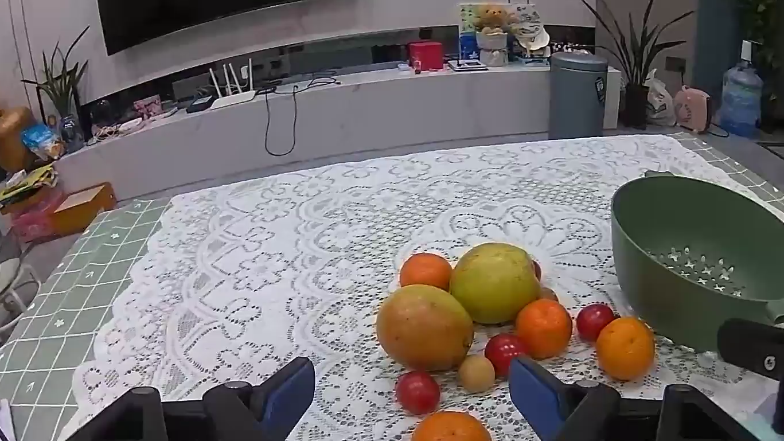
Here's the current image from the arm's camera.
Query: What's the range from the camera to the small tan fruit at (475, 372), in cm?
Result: 28.6
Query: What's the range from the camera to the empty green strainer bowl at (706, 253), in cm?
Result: 37.7
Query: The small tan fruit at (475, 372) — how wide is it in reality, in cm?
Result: 2.6
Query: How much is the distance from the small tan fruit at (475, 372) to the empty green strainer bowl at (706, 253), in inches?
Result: 11.7
